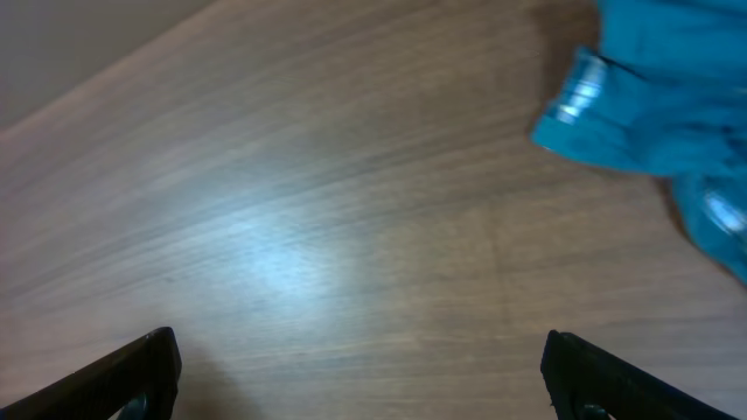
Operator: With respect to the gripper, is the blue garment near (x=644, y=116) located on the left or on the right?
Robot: Right
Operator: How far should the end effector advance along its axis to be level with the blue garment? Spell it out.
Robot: Seventeen centimetres
